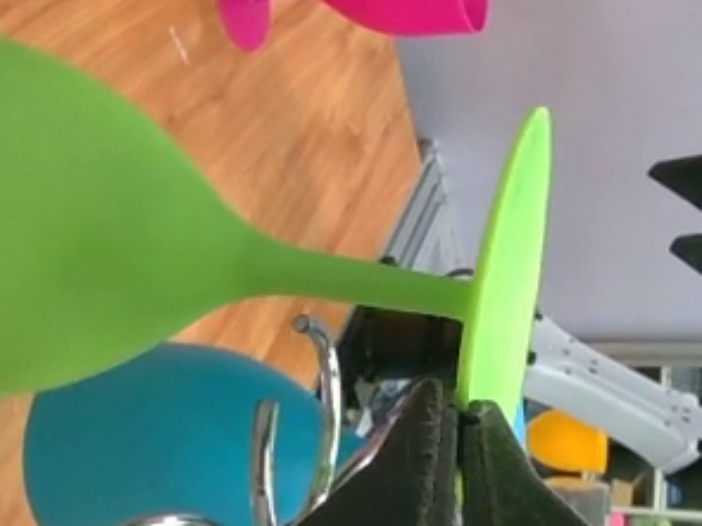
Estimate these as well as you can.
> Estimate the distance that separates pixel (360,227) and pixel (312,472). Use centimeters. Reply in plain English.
It's about 52.5 cm.
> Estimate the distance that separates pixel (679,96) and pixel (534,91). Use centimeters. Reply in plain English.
It's about 15.4 cm.
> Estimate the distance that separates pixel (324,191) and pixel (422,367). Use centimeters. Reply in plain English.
It's about 17.2 cm.
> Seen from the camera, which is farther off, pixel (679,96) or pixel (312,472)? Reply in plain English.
The more distant is pixel (679,96).
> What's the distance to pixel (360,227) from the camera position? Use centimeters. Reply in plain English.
I'd estimate 85.9 cm.
